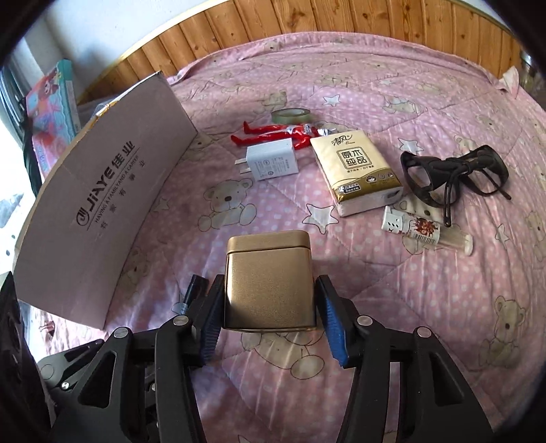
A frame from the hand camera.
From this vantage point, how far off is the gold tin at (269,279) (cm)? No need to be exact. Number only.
10
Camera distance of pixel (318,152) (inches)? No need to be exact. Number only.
7
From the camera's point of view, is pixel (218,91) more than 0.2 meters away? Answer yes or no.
yes
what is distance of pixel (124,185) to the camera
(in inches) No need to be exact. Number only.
7
